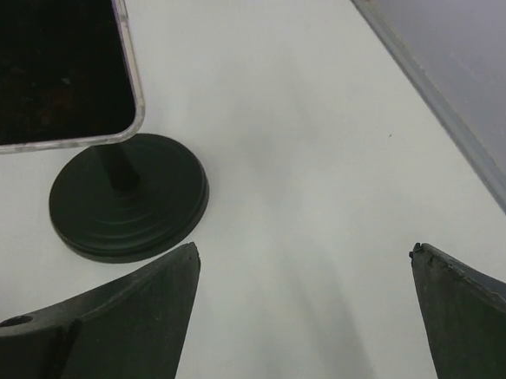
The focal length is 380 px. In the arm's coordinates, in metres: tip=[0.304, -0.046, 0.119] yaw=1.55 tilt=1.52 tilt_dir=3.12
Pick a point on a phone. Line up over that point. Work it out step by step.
Phone: pixel (43, 89)
Spot straight below the gripper: (293, 335)
Offset right in the image ≈ -0.099 m
Offset up in the image ≈ 0.040 m
Image right, in the arm's axes = (cos(yaw), sin(yaw)) = (cos(1.55), sin(1.55)) = (0.021, 1.000)
Image up, in the arm's axes = (-sin(yaw), cos(yaw)) = (-1.000, 0.021)
Move = offset right × image right + offset up × image up = -0.099 × (0.021, 1.000) + 0.040 × (-1.000, 0.021) = (-0.042, -0.098) m
New position = tip + move = (0.304, -0.046) + (-0.042, -0.098) = (0.262, -0.144) m
Distance to move = √((-0.042)² + (-0.098)²) = 0.107 m
Lined up before moving (within 0.02 m)? 0.107 ≥ 0.02, so no
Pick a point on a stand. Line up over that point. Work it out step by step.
Stand: pixel (130, 187)
Spot straight below the gripper: (293, 335)
Offset right in the image ≈ -0.124 m
Offset up in the image ≈ 0.099 m
Image right, in the arm's axes = (cos(yaw), sin(yaw)) = (cos(1.55), sin(1.55)) = (0.021, 1.000)
Image up, in the arm's axes = (-sin(yaw), cos(yaw)) = (-1.000, 0.021)
Move = offset right × image right + offset up × image up = -0.124 × (0.021, 1.000) + 0.099 × (-1.000, 0.021) = (-0.102, -0.122) m
New position = tip + move = (0.304, -0.046) + (-0.102, -0.122) = (0.202, -0.168) m
Distance to move = √((-0.102)² + (-0.122)²) = 0.159 m
Lined up before moving (within 0.02 m)? 0.159 ≥ 0.02, so no
